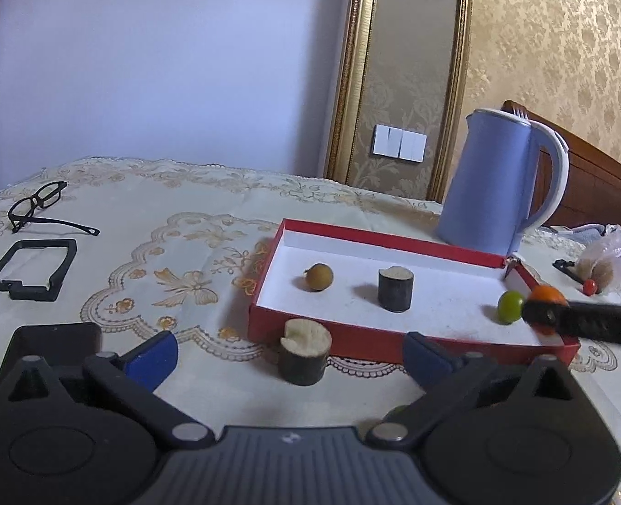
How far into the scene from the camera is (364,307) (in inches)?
12.45

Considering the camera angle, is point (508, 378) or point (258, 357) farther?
point (258, 357)

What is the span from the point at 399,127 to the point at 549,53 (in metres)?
0.815

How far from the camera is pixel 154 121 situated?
896mm

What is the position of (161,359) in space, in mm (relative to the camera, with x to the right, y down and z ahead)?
(-56, 41, 115)

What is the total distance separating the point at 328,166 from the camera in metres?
0.956

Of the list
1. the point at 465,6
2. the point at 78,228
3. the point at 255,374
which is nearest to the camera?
the point at 255,374

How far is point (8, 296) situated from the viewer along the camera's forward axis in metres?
0.221

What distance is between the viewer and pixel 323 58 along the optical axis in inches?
35.57

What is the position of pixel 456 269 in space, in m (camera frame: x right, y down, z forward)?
(0.189, 0.022, 0.411)

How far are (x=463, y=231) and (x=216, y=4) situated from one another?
0.904 m

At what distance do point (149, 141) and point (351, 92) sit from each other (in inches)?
24.15

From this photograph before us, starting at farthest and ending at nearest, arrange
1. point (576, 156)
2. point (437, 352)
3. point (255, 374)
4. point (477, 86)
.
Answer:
1. point (576, 156)
2. point (477, 86)
3. point (255, 374)
4. point (437, 352)

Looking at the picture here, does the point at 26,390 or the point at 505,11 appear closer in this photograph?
the point at 26,390

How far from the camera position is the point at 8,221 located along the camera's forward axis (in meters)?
0.343

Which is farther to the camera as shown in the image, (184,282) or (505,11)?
(505,11)

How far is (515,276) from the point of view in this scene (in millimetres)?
393

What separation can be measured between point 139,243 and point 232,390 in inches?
9.19

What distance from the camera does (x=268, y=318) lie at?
0.239 meters

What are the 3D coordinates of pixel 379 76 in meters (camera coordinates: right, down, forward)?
(0.203, -0.502, 0.874)

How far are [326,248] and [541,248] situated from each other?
51.2 cm

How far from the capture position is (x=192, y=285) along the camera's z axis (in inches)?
11.87

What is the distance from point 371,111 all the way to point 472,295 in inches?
27.99
